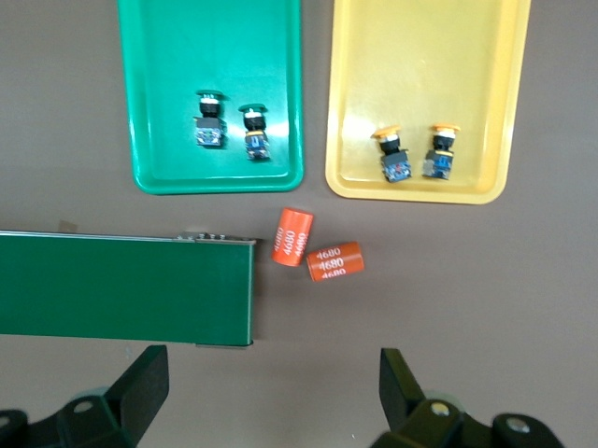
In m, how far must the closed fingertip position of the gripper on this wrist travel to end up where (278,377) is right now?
0.484

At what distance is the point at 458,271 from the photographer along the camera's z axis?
574 mm

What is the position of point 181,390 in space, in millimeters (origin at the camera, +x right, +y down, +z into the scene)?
(-204, 281, 612)

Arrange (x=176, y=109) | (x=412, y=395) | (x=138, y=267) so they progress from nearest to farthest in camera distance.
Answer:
(x=412, y=395), (x=138, y=267), (x=176, y=109)

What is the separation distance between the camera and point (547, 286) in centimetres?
57.4

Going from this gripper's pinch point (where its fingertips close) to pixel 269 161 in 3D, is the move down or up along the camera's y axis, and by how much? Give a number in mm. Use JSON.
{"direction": "up", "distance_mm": 158}

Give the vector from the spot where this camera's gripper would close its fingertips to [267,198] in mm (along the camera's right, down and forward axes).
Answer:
(-41, -102, 398)

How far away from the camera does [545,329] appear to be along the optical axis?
585 mm

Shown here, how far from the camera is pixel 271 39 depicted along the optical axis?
20.67 inches

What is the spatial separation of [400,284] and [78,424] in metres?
0.530

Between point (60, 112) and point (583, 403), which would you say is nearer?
point (60, 112)

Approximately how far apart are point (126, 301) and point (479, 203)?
0.535 metres

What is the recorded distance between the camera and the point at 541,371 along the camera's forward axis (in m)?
0.597

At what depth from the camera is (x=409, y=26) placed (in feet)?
1.700

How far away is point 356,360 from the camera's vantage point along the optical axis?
1.968ft

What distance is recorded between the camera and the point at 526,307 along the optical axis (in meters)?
0.580

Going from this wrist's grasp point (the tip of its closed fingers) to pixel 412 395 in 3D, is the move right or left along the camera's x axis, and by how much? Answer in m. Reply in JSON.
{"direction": "right", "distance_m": 0.046}

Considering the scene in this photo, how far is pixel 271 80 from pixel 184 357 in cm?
46.7

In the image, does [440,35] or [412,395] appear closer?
[412,395]

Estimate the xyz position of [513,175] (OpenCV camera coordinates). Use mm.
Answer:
(324, -77, 548)

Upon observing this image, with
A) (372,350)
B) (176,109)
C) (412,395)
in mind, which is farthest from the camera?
(372,350)

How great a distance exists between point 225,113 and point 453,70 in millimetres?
343

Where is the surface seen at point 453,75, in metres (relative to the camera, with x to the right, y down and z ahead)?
(0.224, -0.222, 0.528)

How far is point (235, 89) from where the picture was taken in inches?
21.14

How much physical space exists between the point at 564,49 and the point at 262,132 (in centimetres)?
45.4

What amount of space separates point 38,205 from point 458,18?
697 millimetres

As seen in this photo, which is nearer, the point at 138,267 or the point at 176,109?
the point at 138,267
